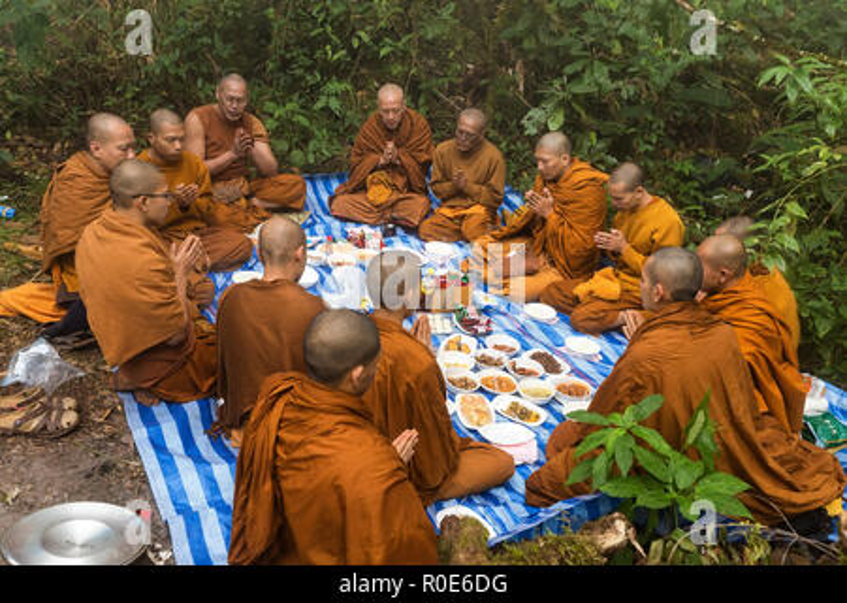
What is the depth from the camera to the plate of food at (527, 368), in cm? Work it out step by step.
Opposite edges: (507, 368), (541, 367)
Actual size across the line of sight ≈ 32.3 cm
Size in pixels = √((541 - 507)² + (368 - 367)²) = 34 px
Focal length ≈ 690 px
Distance from the camera = focal length · actual size / size in pixels = 690 · 32.3 / 34 = 655.5 cm
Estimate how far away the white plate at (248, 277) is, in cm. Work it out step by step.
Opposite edges: (231, 276), (261, 276)
Actual size across the line of sight ≈ 33.3 cm
Size in pixels = 261 - 231 = 30 px
Distance from the camera = focal length · actual size / size in pixels = 690 · 33.3 / 30 = 765.9 cm
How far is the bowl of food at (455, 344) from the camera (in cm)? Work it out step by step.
Opposite edges: (441, 342), (477, 345)
Actual size across the line of sight ≈ 35.7 cm
Size in pixels = √((477 - 441)² + (345 - 342)²) = 36 px
Distance from the camera = focal length · actual size / size in pixels = 690 · 35.7 / 36 = 684.3 cm
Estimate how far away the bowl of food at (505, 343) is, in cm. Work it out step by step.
Opposite edges: (485, 337), (520, 350)
Actual size across the line of sight ≈ 36.9 cm
Size in pixels = √((520 - 485)² + (350 - 337)²) = 37 px
Distance from the camera = focal length · actual size / size in pixels = 690 · 36.9 / 37 = 688.1 cm
